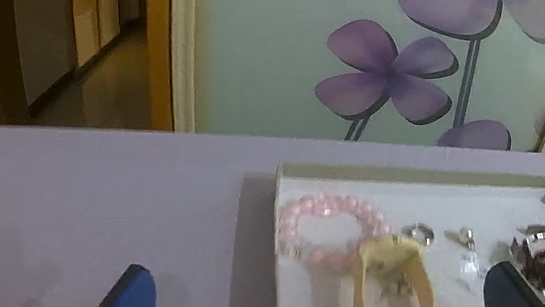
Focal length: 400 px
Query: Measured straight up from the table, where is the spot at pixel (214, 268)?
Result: Its height is 0 mm.
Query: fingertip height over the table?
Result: The tips are 109 mm up.
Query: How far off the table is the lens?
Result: The camera is at 208 mm.
